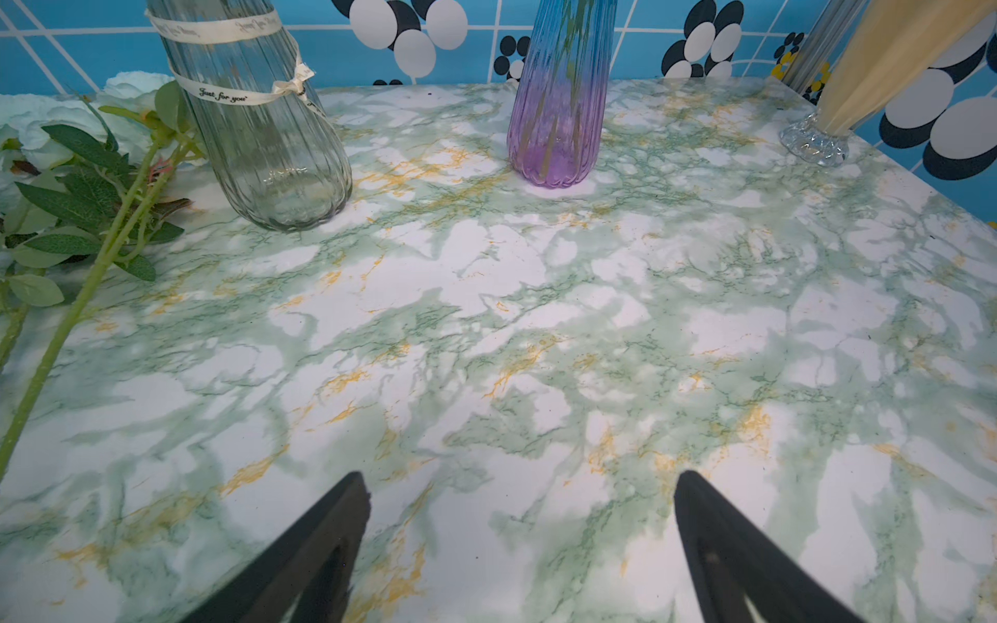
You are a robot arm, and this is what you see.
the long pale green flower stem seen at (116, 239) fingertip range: 348 millimeters
